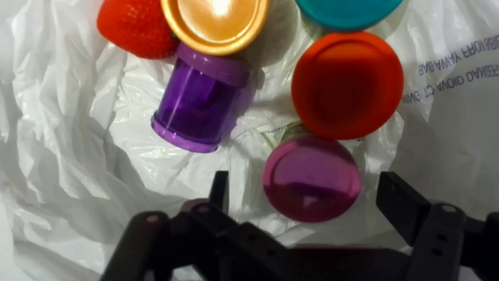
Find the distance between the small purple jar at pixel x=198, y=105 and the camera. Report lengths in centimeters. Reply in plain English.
In this image, the depth of the small purple jar at pixel x=198, y=105 is roughly 16.6 centimeters.
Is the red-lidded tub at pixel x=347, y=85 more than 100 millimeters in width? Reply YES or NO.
NO.
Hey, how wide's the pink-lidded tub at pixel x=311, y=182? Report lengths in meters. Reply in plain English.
The estimated width of the pink-lidded tub at pixel x=311, y=182 is 0.053 meters.
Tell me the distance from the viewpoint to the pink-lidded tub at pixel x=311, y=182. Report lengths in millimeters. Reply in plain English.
From where the picture was taken, the pink-lidded tub at pixel x=311, y=182 is about 160 millimeters away.
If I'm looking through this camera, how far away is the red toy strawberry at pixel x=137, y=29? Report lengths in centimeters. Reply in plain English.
The red toy strawberry at pixel x=137, y=29 appears at a camera distance of 15.4 centimeters.
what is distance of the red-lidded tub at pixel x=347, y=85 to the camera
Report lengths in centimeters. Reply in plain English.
From where the picture was taken, the red-lidded tub at pixel x=347, y=85 is about 14.2 centimeters away.
